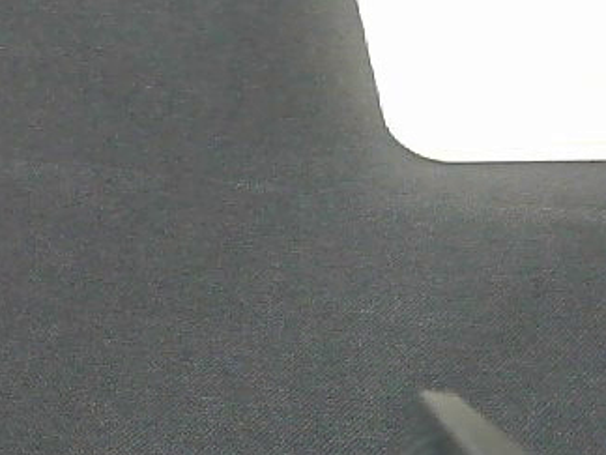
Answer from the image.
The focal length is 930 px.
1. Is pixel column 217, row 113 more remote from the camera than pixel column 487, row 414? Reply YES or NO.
YES
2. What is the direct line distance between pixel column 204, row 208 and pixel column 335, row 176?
7.4 centimetres
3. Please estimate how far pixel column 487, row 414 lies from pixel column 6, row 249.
23.5 centimetres
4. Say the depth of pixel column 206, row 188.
48.4 centimetres
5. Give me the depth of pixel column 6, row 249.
44.2 centimetres
